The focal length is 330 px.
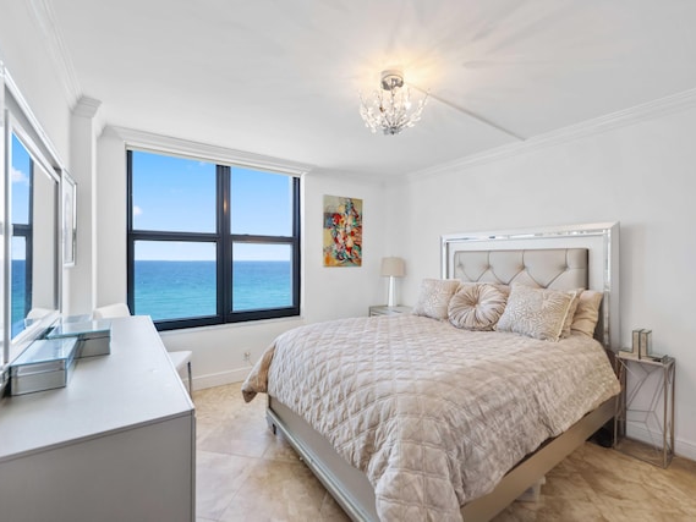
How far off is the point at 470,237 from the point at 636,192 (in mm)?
1344

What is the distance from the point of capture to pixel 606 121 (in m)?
2.56

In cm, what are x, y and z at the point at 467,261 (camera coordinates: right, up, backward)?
(124, 0, -346)

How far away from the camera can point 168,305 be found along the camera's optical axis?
326cm

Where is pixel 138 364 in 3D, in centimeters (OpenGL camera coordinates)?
(-78, -39, -120)

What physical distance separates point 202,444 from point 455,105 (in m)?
3.00

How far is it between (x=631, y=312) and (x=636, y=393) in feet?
1.94

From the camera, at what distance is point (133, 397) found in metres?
0.91

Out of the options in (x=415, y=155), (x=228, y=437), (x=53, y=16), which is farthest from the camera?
(x=415, y=155)

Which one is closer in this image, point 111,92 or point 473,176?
point 111,92

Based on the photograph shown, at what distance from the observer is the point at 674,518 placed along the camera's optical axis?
5.68ft

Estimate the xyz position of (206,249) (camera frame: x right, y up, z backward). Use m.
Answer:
(-1.52, 0.12, -3.45)

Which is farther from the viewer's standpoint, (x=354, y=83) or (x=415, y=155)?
(x=415, y=155)

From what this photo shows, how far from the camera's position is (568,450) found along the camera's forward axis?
1.96 metres

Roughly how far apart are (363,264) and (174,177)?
8.16 feet

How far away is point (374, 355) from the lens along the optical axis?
75.1 inches

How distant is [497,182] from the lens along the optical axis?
3347 mm

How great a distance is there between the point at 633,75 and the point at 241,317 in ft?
12.2

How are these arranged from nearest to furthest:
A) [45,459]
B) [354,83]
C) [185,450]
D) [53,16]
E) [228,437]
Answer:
[45,459], [185,450], [53,16], [354,83], [228,437]

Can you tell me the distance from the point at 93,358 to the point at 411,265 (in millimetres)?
3562

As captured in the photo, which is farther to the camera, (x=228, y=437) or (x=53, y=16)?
(x=228, y=437)

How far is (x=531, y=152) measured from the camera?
308 cm

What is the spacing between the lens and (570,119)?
258cm
